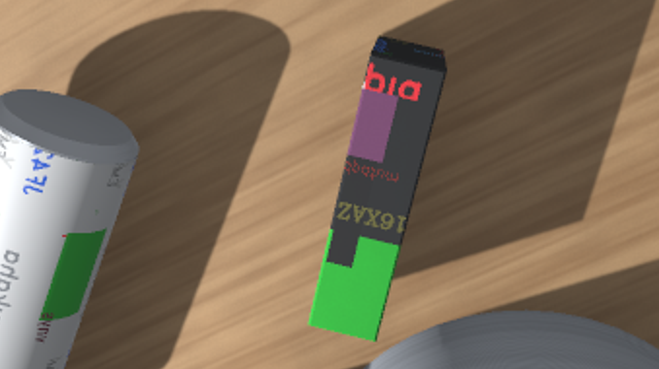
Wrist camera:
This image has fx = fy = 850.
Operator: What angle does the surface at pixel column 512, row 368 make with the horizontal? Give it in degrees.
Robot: 89
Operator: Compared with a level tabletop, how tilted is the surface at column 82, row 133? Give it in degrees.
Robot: 89
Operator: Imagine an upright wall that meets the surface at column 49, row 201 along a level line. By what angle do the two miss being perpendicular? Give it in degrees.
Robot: 22
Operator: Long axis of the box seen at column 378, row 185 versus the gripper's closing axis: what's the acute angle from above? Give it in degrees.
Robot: 80
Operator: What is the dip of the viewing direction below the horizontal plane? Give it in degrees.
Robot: 73
